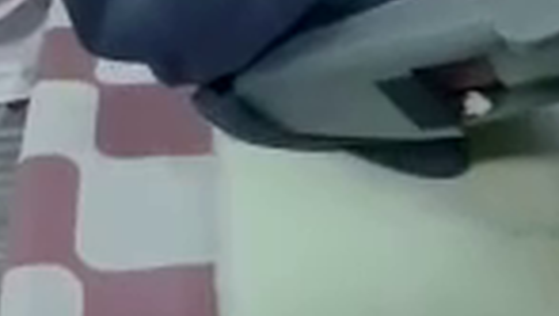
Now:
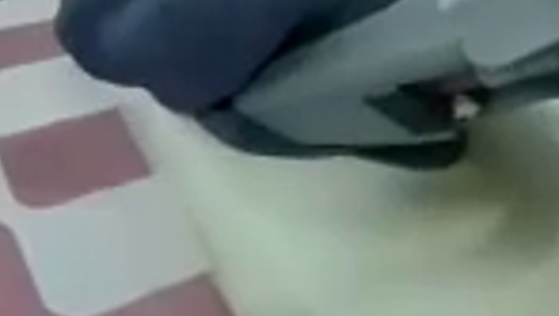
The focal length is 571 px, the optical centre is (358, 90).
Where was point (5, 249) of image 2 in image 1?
[67, 188]
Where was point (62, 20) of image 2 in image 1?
moved
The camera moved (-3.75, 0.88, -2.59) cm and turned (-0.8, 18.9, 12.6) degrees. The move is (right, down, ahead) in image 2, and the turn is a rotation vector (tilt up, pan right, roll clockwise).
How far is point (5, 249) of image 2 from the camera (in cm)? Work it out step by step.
In image 1: (67, 188)
Lens distortion: too large to triangulate
Depth: about 20.1 cm
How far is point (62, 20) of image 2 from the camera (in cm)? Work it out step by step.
In image 1: it moved, so can't triangulate
Depth: about 16.1 cm
